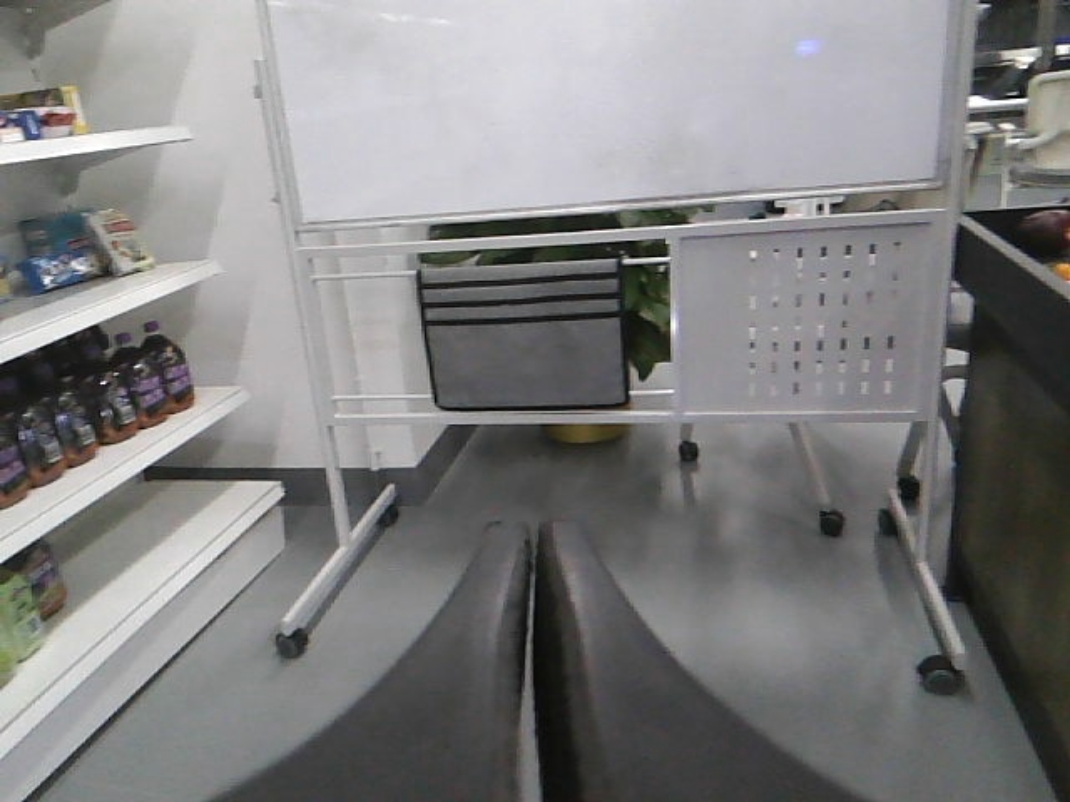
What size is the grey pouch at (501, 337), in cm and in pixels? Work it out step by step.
Actual size: about 39.1 cm
Endpoints: (426, 341), (621, 332)
Apparent size = sqrt((621 - 426)^2 + (341 - 332)^2) = 195 px
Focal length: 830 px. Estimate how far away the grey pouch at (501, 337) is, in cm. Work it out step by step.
Distance from the camera = focal length * actual size / apparent size = 830 * 39.1 / 195 = 166.4 cm
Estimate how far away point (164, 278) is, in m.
1.750
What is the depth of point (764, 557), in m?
1.851
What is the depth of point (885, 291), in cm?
146.1
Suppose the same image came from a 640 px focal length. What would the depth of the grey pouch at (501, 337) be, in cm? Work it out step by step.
Distance from the camera = focal length * actual size / apparent size = 640 * 39.1 / 195 = 128.3 cm
